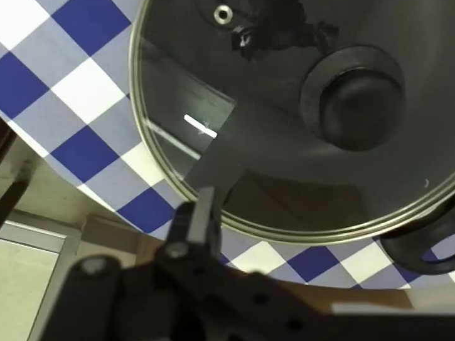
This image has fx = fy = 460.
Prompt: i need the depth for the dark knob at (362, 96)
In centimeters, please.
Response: 23.2 cm

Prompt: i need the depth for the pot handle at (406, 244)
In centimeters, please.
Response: 35.2 cm

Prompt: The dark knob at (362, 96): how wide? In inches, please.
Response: 1.7 in

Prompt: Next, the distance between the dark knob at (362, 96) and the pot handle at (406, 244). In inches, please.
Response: 6.5 in

